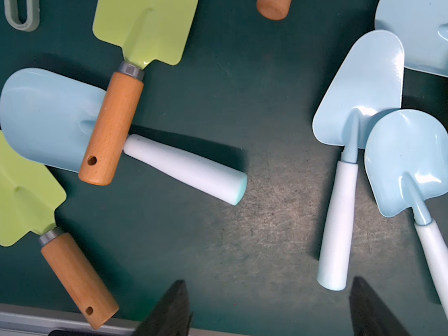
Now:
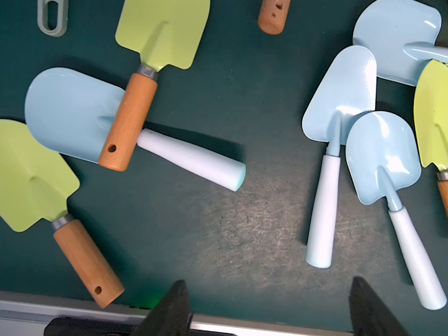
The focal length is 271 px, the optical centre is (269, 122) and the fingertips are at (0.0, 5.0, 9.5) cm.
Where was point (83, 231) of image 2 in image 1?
[73, 245]
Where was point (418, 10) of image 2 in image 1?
out of view
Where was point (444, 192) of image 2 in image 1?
out of view
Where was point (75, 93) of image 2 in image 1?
[52, 96]
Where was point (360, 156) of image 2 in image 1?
[382, 161]
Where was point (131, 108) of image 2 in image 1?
[113, 113]
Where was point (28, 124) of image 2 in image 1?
[4, 132]
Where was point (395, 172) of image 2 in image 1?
[424, 181]
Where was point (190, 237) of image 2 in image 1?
[189, 250]
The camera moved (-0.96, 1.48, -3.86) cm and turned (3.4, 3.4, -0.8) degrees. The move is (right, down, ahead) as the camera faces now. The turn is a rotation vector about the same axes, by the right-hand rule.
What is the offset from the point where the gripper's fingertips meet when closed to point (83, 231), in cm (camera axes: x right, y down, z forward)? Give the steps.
In image 1: (73, 245)
Lens distortion: small
Corrected for the turn = (73, 245) rotated by (-3.4, -3.4, 0.8) degrees = (39, 268)
Disparity in x = 39 - 83 = -44 px
Pixels from centre = 39 - 269 = -230 px
Depth = (focal length * move right - pixels from centre * move ahead) / disparity = (271 * (-0.96) - (-230) * (-3.86)) / (-44) = (-260.16 - 887.8) / (-44) = -1147.96 / (-44) = 26.1 cm
Right of the camera: about -18.0 cm
Down from the camera: about 9.8 cm
From the fingertips = (right, down, depth) - fingertips = (-18.0, 9.8, 26.1) - (0.0, 5.0, 9.5) = (-18.0, 4.8, 16.6) cm
Between the fingers? no
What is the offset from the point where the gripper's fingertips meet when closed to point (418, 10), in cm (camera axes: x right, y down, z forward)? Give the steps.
In image 1: out of view, so can't triangulate
Depth by eye: about 25.3 cm
Right of the camera: about 13.9 cm
Down from the camera: about -9.8 cm
From the fingertips = (right, down, depth) - fingertips = (13.9, -9.8, 25.3) - (0.0, 5.0, 9.5) = (13.9, -14.8, 15.8) cm
Between the fingers? no
